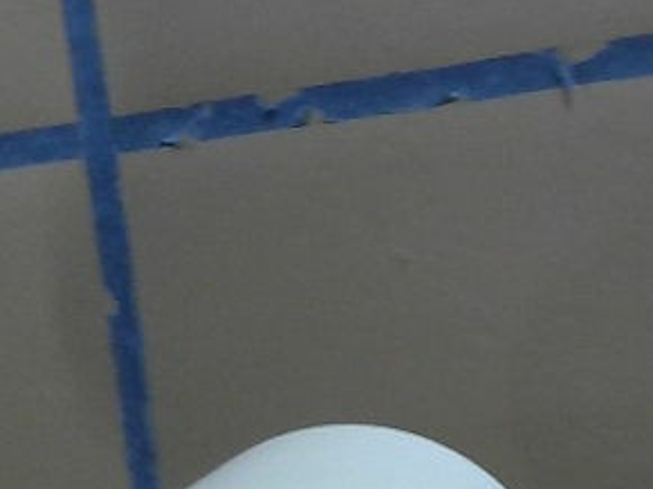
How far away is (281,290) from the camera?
10.82 inches

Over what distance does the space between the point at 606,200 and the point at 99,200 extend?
0.446ft

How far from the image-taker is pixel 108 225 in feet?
0.952

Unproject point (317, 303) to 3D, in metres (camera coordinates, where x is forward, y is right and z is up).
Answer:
(0.272, -0.002, -0.015)

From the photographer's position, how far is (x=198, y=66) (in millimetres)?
279

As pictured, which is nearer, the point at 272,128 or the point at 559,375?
the point at 559,375

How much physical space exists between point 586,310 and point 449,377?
1.53 inches

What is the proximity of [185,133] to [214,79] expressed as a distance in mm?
16

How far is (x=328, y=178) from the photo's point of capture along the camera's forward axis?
26.9 centimetres

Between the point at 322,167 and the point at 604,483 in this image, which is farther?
the point at 322,167

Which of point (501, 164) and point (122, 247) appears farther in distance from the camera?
point (122, 247)

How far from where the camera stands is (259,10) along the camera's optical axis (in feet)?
0.896

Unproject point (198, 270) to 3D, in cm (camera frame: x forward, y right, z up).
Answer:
(28.2, -3.3, -0.7)

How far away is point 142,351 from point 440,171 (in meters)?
0.096

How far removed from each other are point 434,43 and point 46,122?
11.0cm

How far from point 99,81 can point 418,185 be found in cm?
9.2

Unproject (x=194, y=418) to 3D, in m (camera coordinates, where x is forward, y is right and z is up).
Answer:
(0.285, -0.035, -0.047)

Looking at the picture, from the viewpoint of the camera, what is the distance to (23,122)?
297 mm

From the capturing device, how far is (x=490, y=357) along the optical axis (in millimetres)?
257

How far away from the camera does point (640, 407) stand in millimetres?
246

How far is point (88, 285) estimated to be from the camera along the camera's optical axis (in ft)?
0.962
